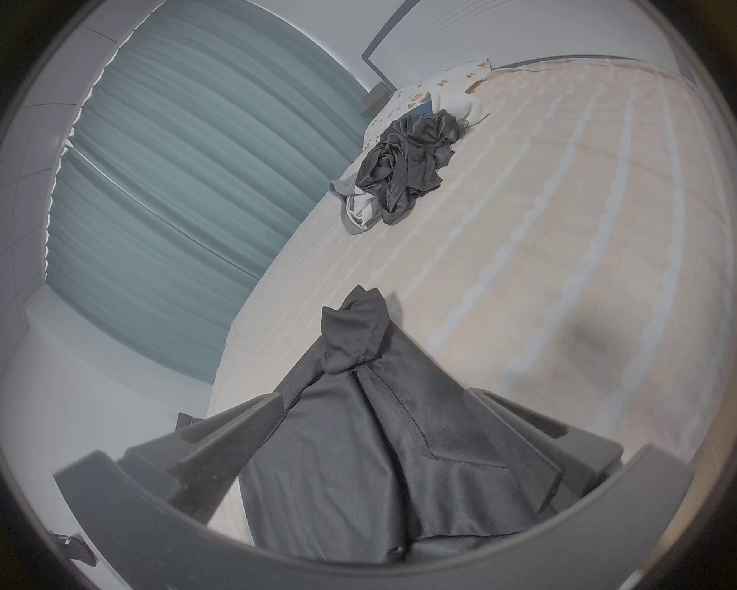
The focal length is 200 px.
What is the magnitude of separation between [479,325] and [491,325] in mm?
12

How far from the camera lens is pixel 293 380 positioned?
31.2 centimetres

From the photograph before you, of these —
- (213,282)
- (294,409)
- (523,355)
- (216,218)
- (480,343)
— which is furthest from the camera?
(213,282)

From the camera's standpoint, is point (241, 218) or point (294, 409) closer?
point (294, 409)

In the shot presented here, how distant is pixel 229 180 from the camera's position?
111.1 cm

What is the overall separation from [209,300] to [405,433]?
6.433ft

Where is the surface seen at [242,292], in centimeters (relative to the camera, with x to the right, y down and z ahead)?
(-109.2, -2.7, 156.4)

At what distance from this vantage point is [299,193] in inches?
52.98

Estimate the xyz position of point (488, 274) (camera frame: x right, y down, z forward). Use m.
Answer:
(0.123, -0.022, 0.184)

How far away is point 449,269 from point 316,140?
1528mm

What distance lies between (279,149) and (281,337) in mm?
1368

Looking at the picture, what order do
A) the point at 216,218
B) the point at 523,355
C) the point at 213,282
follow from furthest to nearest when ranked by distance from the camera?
the point at 213,282 → the point at 216,218 → the point at 523,355

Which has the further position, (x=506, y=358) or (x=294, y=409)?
(x=294, y=409)

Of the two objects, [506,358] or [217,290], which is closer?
[506,358]

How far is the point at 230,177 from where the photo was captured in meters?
1.10

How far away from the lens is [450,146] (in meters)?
0.36

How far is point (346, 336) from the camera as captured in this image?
22.7 centimetres

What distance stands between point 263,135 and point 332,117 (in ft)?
1.68

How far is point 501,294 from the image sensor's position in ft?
0.54

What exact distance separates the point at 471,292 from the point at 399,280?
0.349 ft

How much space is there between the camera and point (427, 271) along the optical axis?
0.25 meters

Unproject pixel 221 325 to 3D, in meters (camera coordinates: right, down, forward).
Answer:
(-1.408, 0.290, 1.636)

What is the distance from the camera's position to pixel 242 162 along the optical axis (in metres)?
1.08
